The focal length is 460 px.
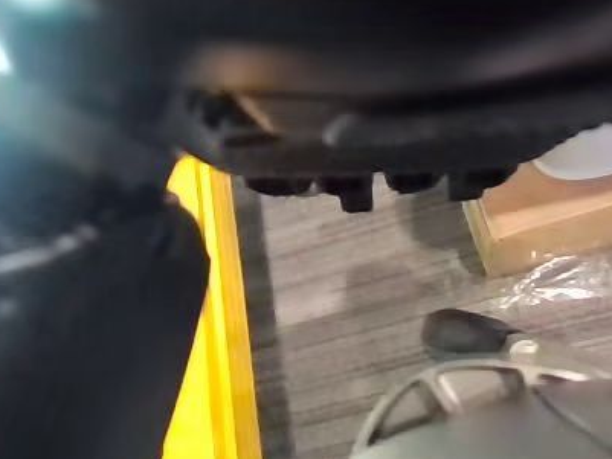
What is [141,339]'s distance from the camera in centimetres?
6.9

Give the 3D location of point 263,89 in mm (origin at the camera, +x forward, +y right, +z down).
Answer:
(52, -5, -15)

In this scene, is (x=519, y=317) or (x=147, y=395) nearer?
(x=147, y=395)

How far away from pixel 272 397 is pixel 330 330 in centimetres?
12.9

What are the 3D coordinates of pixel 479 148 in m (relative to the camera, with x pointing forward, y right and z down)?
(0.062, 0.023, -0.011)

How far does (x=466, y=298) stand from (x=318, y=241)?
0.763ft

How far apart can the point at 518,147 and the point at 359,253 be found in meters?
0.628

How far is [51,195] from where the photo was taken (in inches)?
2.27

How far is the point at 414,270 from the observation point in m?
0.657

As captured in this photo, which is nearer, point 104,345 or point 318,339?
point 104,345

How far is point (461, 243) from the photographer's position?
0.648 metres

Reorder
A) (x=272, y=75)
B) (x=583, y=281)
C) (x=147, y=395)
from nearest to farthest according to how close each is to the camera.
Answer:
(x=272, y=75)
(x=147, y=395)
(x=583, y=281)

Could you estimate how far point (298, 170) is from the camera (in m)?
0.066

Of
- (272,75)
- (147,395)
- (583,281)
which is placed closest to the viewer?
(272,75)

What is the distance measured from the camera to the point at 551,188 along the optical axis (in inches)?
17.10

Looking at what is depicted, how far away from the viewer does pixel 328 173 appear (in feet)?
0.219

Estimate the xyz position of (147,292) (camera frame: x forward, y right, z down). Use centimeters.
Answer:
(6.8, -2.3, 0.9)

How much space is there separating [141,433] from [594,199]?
1.496 ft

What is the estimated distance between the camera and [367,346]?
645 millimetres

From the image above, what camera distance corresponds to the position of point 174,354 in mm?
78

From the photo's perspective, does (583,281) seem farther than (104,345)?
Yes

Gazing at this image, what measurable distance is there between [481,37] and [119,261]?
5.1 centimetres

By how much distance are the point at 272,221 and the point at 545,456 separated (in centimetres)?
62.3
